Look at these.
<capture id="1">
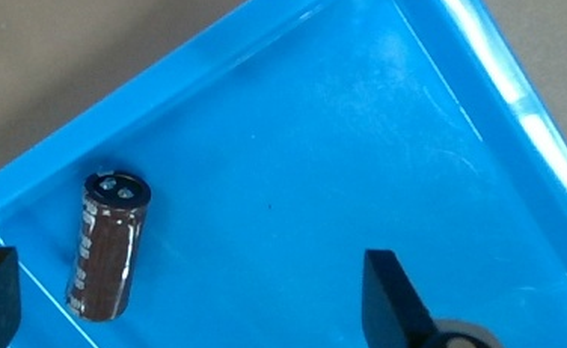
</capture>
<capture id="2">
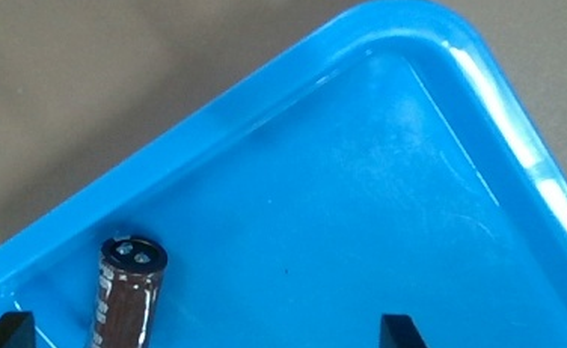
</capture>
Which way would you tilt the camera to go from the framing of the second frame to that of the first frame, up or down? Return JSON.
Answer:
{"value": "down"}
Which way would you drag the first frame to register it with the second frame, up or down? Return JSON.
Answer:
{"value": "down"}
